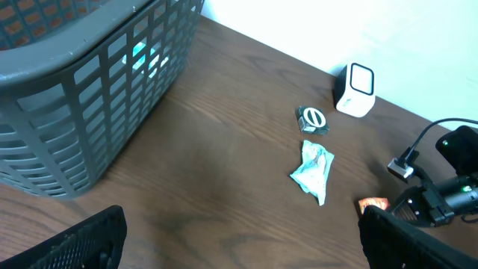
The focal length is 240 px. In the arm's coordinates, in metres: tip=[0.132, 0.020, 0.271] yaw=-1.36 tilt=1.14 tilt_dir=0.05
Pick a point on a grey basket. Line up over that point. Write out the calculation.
Grey basket: pixel (85, 81)
Spot straight below the gripper: below the image
Gap right in the image ≈ -0.102 m
Gap up in the image ≈ 0.108 m
Image right, in the arm's axes = (cos(yaw), sin(yaw)) = (cos(-1.36), sin(-1.36)) = (0.209, -0.978)
Image up, in the arm's axes = (-sin(yaw), cos(yaw)) = (0.978, 0.209)
Move = gap right × image right + gap up × image up = -0.102 × (0.209, -0.978) + 0.108 × (0.978, 0.209) = (0.084, 0.122) m
Goal = tip + move = (0.132, 0.020) + (0.084, 0.122) = (0.216, 0.142) m
Length of the move = √(0.084² + 0.122²) = 0.148 m
Lined up to begin with (within 0.02 m)? 0.148 ≥ 0.02, so no
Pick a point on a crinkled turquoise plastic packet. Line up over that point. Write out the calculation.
Crinkled turquoise plastic packet: pixel (309, 175)
Spot straight below the gripper: below the image
Gap right in the image ≈ 0.217 m
Gap up in the image ≈ 0.182 m
Image right, in the arm's axes = (cos(yaw), sin(yaw)) = (cos(-1.36), sin(-1.36)) = (0.209, -0.978)
Image up, in the arm's axes = (-sin(yaw), cos(yaw)) = (0.978, 0.209)
Move = gap right × image right + gap up × image up = 0.217 × (0.209, -0.978) + 0.182 × (0.978, 0.209) = (0.223, -0.174) m
Goal = tip + move = (0.132, 0.020) + (0.223, -0.174) = (0.355, -0.154) m
Length of the move = √(0.223² + (-0.174)²) = 0.283 m
Lined up to begin with (within 0.02 m)? 0.283 ≥ 0.02, so no
